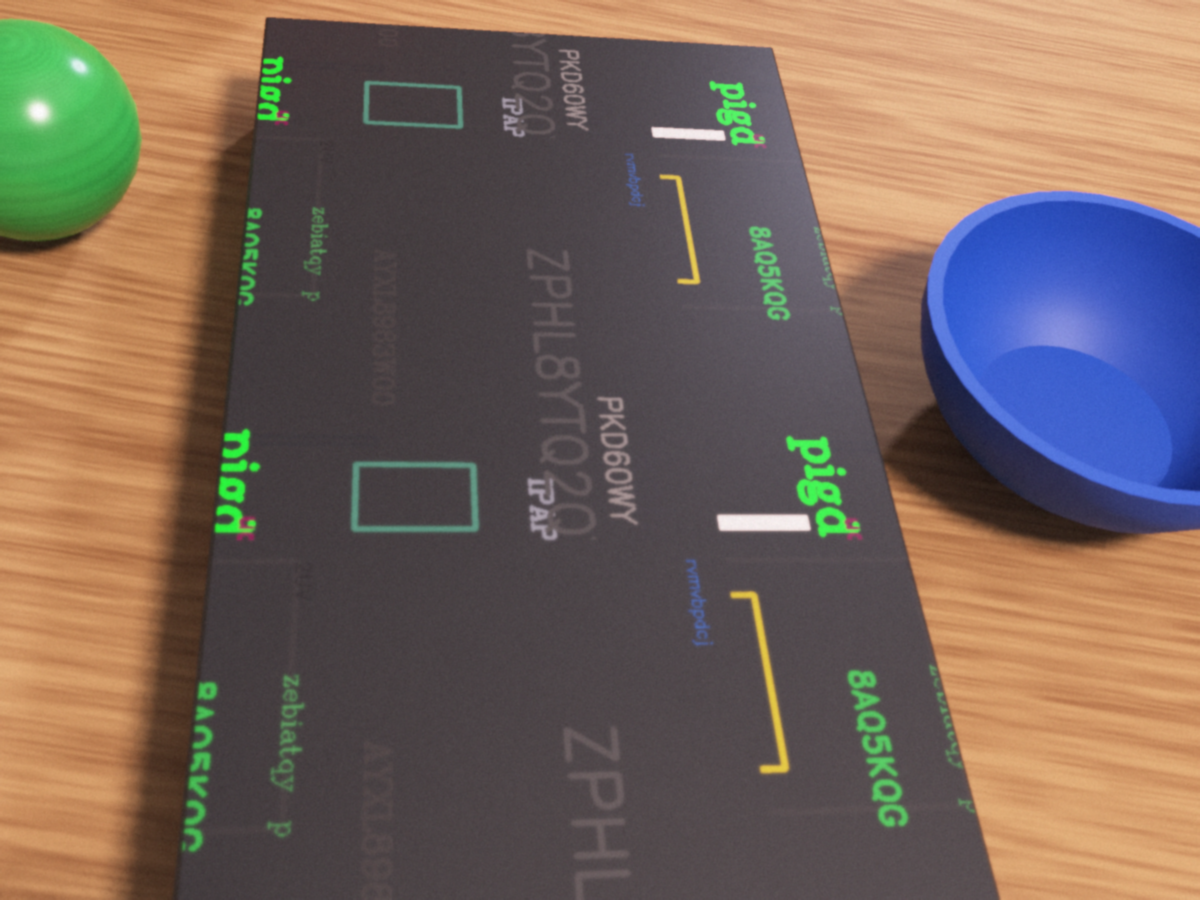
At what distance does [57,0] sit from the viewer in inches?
12.73

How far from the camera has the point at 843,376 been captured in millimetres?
245

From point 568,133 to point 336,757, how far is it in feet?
0.475

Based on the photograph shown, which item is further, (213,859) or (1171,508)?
(1171,508)

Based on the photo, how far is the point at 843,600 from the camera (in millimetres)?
215

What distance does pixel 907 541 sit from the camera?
0.258m

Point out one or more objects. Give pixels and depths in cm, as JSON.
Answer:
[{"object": "bowl", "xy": [1073, 355], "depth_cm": 29.0}]

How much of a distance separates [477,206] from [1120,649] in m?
0.149

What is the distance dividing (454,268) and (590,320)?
28 millimetres

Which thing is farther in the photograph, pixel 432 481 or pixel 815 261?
pixel 815 261

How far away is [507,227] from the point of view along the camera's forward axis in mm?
257

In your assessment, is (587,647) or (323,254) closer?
(587,647)

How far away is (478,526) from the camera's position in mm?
215

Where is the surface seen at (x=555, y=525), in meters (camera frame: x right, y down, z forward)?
(-0.007, 0.012, 0.217)

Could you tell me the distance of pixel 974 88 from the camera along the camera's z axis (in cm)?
35.2

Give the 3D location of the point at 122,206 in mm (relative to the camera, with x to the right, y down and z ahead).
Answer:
(-103, -52, 284)

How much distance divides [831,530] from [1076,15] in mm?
231

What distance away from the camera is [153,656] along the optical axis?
22.2 centimetres
